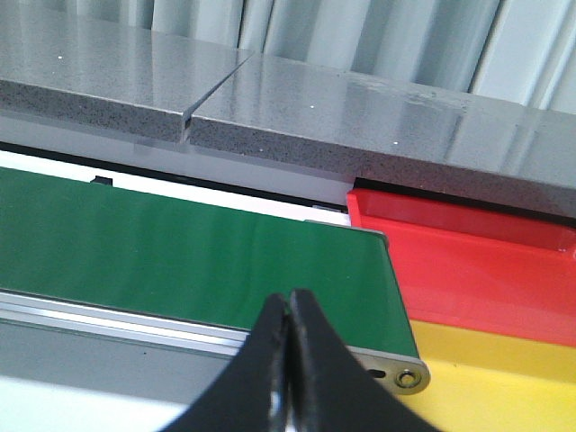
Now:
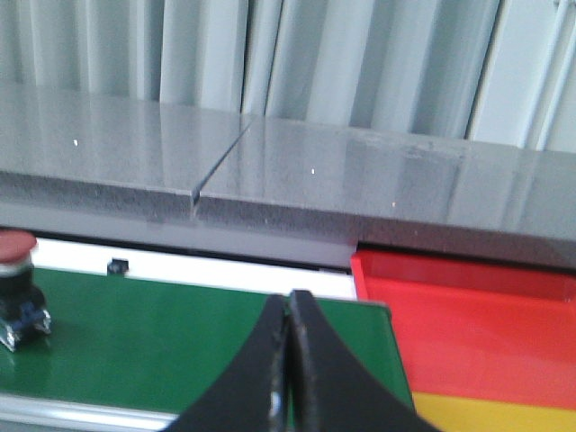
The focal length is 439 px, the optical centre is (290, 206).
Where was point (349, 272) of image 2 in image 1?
[344, 209]
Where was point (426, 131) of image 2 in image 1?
[429, 83]
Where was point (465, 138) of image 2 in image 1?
[469, 92]
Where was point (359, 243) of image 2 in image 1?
[357, 179]
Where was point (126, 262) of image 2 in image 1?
[110, 179]
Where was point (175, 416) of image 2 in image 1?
[160, 318]
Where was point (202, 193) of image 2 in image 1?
[194, 116]
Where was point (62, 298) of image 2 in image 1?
[40, 201]
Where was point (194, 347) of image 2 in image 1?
[182, 257]
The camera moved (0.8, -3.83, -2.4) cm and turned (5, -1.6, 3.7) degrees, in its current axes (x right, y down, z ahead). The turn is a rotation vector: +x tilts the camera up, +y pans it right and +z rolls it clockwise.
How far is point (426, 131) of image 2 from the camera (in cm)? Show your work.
Match in image 1: (429, 83)
Lens distortion: small
Corrected for the turn = (429, 83) rotated by (-5, 1.6, -3.7) degrees = (433, 114)
Parallax in y = 114 - 131 = -17 px
Pixels from centre = 114 - 206 = -92 px
Depth = (focal length * move down - pixels from centre * move ahead) / parallax = (439 * (-3.83) - (-92) * (-2.4)) / (-17) = (-1681.37 - 220.8) / (-17) = -1902.17 / (-17) = 111.9 cm
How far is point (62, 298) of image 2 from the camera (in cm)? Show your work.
Match in image 1: (40, 201)
Lens distortion: small
Corrected for the turn = (40, 201) rotated by (-5, 1.6, -3.7) degrees = (56, 255)
Parallax in y = 255 - 298 = -43 px
Pixels from centre = 255 - 206 = 49 px
Depth = (focal length * move down - pixels from centre * move ahead) / parallax = (439 * (-3.83) - 49 * (-2.4)) / (-43) = (-1681.37 - (-117.6)) / (-43) = -1563.77 / (-43) = 36.4 cm
